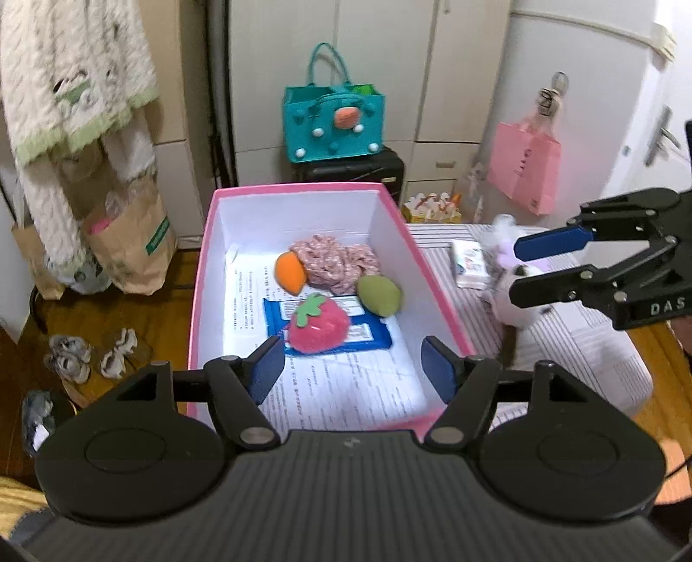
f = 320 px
the depth at the surface at column 117, row 293?
A: 1131 millimetres B: 582 millimetres
-> A
the depth at the surface at column 288, row 365?
A: 613 millimetres B: 317 millimetres
-> B
the depth at the surface at column 102, row 309?
A: 341 millimetres B: 601 millimetres C: 1060 millimetres
-> C
the depth at the surface at column 234, row 346?
A: 552 millimetres B: 945 millimetres C: 323 millimetres
-> C
the depth at the surface at column 134, row 196?
A: 866 millimetres B: 1698 millimetres
-> A
the depth at the surface at column 424, row 479?
A: 80 millimetres B: 142 millimetres C: 254 millimetres D: 45 millimetres
-> D
